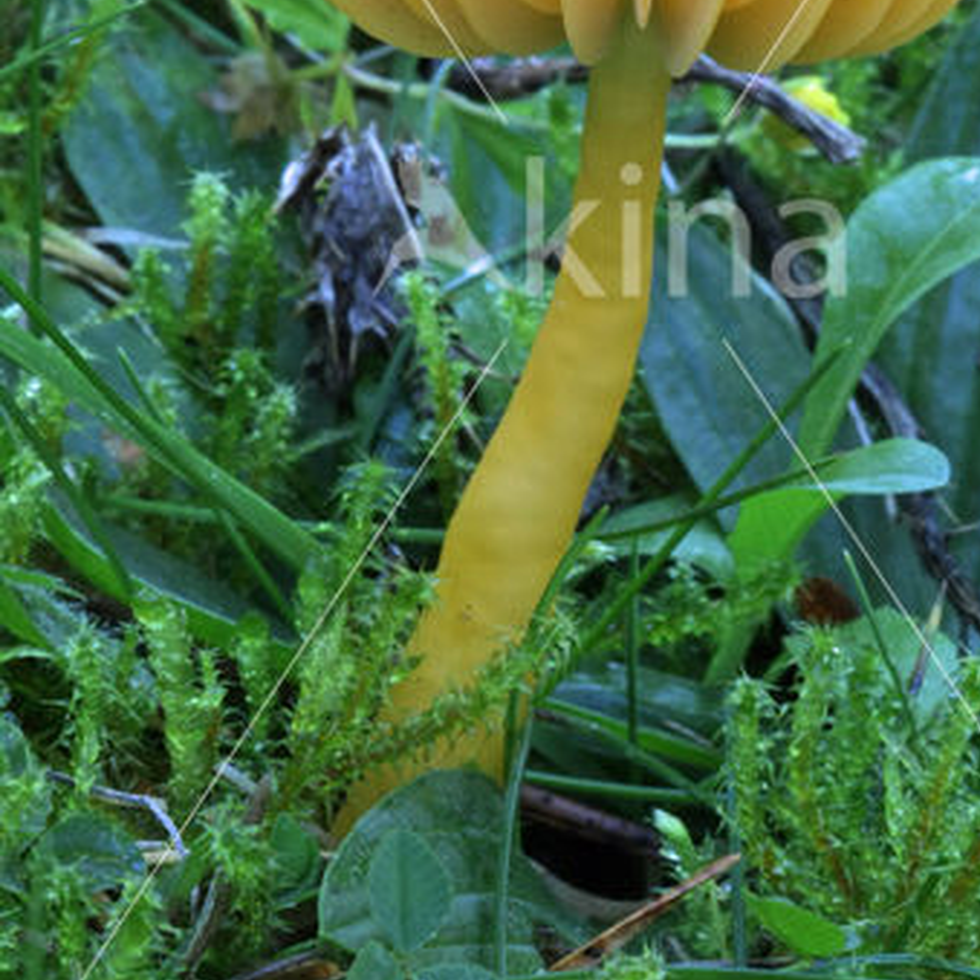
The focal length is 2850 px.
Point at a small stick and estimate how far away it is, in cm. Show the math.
Pixel: (698, 73)
Opposite edges: (458, 65), (862, 140)
Span in pixels = sqrt((862 - 458)^2 + (140 - 65)^2) = 411 px
True span: about 3.0 cm
Distance from the camera = focal length * true span / span in pixels = 2850 * 3.0 / 411 = 20.8 cm
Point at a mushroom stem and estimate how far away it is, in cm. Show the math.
Pixel: (544, 417)
Opposite edges: (342, 828), (660, 53)
Span in pixels = sqrt((660 - 342)^2 + (828 - 53)^2) = 838 px
True span: about 4.7 cm
Distance from the camera = focal length * true span / span in pixels = 2850 * 4.7 / 838 = 16.0 cm
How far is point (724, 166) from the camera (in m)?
0.204
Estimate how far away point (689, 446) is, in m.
0.189
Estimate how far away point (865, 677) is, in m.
0.166
